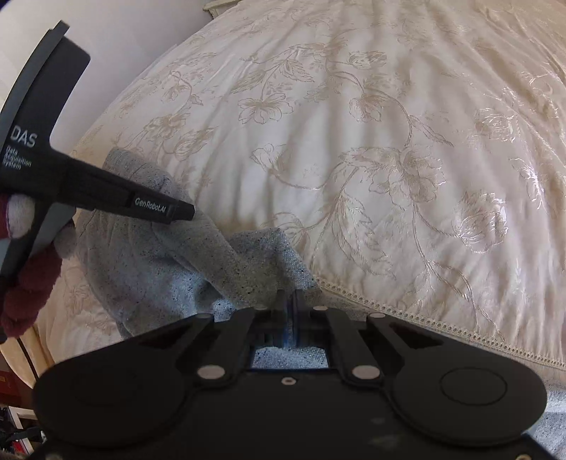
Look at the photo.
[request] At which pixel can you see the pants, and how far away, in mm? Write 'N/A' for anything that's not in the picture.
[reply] (198, 276), 186 mm
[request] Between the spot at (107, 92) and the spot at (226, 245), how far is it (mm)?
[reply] 1318
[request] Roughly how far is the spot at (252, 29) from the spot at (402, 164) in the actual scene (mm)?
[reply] 484
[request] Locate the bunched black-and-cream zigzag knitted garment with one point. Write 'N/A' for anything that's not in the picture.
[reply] N/A
